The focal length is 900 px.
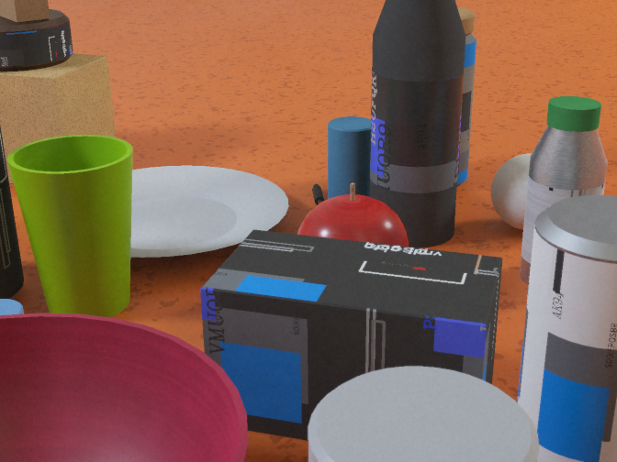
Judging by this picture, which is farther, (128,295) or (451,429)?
(128,295)

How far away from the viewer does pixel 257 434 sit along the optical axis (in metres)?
0.419

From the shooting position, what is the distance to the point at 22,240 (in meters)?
0.625

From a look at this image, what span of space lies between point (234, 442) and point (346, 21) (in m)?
1.116

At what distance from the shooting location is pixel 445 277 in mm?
403

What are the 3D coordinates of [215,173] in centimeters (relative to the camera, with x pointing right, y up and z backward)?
(-7.3, 4.5, -70.4)

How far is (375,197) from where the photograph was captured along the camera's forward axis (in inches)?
23.97

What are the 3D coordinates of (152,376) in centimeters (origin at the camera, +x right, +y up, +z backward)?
(-6.4, -6.0, -37.2)

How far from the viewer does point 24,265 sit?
589 mm

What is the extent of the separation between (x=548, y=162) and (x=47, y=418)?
308 mm

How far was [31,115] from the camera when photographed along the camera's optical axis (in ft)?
2.279

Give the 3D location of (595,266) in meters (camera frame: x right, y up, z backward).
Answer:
(0.093, -0.011, -0.289)

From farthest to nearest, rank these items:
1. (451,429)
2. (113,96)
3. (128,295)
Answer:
(113,96)
(128,295)
(451,429)

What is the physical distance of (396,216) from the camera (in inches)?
20.58

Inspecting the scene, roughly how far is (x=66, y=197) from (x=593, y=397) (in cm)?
29.4

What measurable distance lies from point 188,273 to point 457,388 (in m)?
0.358

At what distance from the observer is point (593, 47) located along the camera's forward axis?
3.889 feet

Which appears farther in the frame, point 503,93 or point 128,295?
point 503,93

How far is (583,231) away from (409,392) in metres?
0.100

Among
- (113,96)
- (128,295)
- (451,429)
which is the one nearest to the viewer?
(451,429)

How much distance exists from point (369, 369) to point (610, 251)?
13.4 centimetres

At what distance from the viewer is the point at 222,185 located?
689mm
